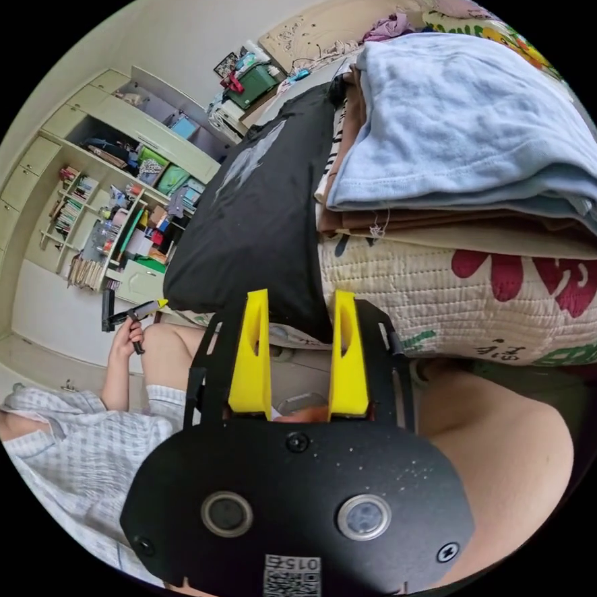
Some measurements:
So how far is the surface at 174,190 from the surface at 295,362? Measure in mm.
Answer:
2733mm
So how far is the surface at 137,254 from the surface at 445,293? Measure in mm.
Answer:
3034mm
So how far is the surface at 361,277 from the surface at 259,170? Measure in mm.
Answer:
351mm
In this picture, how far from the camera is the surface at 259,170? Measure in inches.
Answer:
14.6in
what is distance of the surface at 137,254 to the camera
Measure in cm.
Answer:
201.1cm
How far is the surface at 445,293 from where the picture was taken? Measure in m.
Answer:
0.151m
